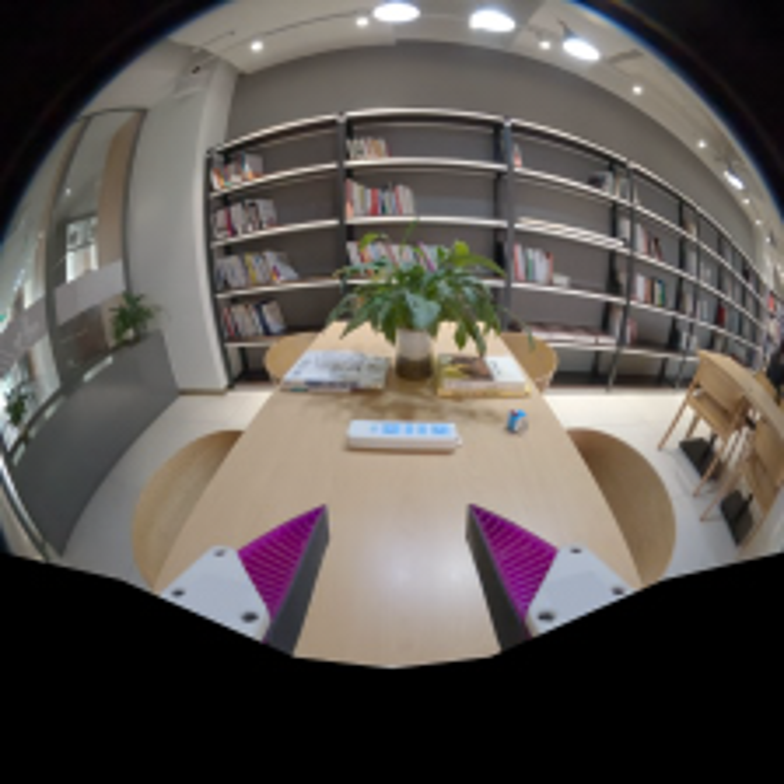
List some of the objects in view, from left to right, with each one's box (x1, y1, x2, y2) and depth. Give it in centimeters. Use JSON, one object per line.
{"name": "wooden chair", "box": [133, 430, 242, 584], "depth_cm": 46.2}
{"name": "wooden table", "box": [154, 374, 640, 665], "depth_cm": 32.0}
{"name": "stacked book", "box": [210, 154, 262, 189], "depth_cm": 159.3}
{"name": "stacked book", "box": [214, 252, 298, 290], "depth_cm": 196.1}
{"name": "stacked book", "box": [214, 200, 276, 242], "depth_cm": 175.1}
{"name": "stacked book", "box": [220, 301, 287, 340], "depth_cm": 216.1}
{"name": "wooden chair", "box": [266, 332, 318, 382], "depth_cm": 106.6}
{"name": "green potted plant", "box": [329, 231, 504, 382], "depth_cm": 57.8}
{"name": "white power strip", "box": [346, 420, 462, 452], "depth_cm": 53.0}
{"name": "stacked book", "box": [346, 178, 416, 217], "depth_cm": 172.8}
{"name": "stacked book", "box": [346, 136, 388, 161], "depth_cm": 154.4}
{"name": "wooden chair", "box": [500, 332, 560, 392], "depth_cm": 110.8}
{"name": "stacked book", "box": [514, 245, 553, 287], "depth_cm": 187.2}

